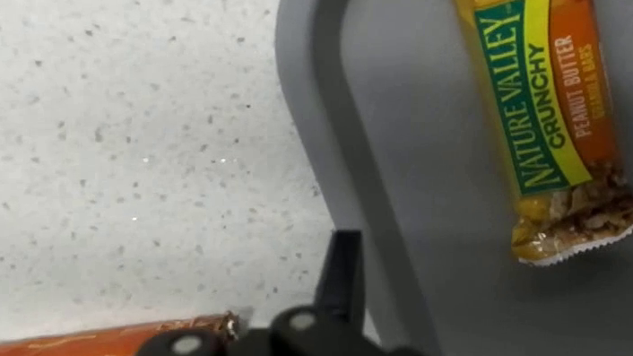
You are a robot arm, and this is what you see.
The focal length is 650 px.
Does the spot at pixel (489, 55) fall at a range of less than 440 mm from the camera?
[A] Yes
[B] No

A

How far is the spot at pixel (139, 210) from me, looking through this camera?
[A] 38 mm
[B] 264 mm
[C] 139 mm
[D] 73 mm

B

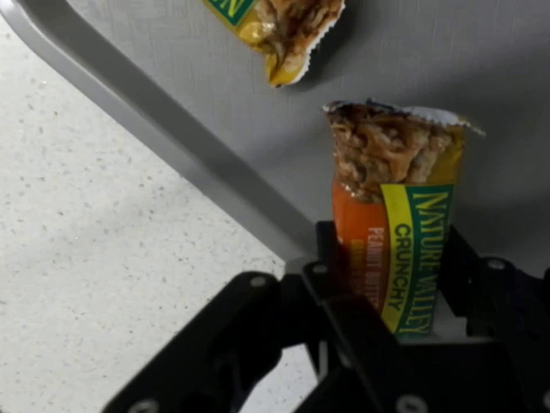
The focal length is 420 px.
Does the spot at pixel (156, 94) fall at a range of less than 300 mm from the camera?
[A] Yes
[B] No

A

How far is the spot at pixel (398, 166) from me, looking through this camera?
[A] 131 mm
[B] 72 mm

A

